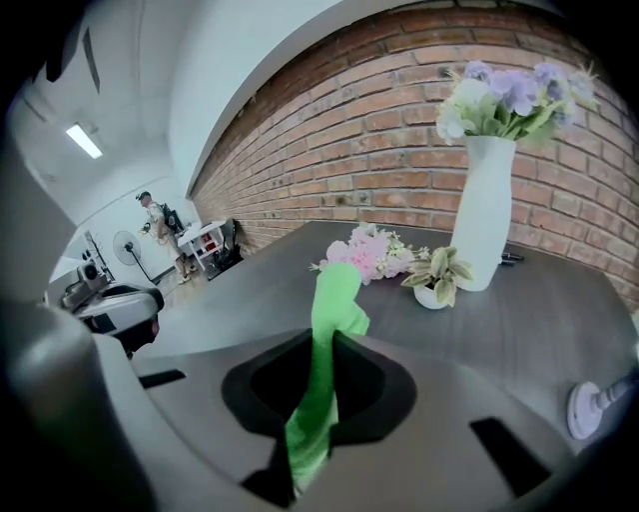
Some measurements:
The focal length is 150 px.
**Question:** When you look at this photo, can you tell me which of the two, the spot at pixel x=306, y=176 or the spot at pixel x=377, y=280, is positioned farther away from the camera that took it?
**Answer:** The spot at pixel x=306, y=176.

**Question:** How far away does the cloth sit from the point where this was shot? Write "N/A" for anything that's not in the picture.
**Answer:** 9.5 cm.

